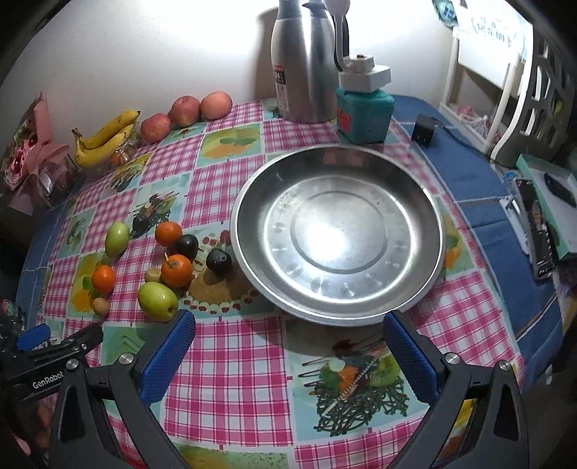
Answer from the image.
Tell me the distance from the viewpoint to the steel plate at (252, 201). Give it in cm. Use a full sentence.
In this image, the depth of the steel plate at (252, 201) is roughly 25.2 cm.

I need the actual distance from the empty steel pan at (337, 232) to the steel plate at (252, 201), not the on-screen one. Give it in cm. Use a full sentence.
Measured point to point, the empty steel pan at (337, 232) and the steel plate at (252, 201) are 10.5 cm apart.

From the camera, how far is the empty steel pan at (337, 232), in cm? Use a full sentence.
From the viewpoint of this photo, the empty steel pan at (337, 232) is 24.7 cm away.

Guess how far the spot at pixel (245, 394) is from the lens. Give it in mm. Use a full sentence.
The z-distance from the camera to the spot at pixel (245, 394) is 160 mm.

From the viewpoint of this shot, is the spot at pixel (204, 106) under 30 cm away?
no

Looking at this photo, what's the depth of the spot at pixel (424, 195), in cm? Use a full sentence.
The spot at pixel (424, 195) sits 22.5 cm from the camera.

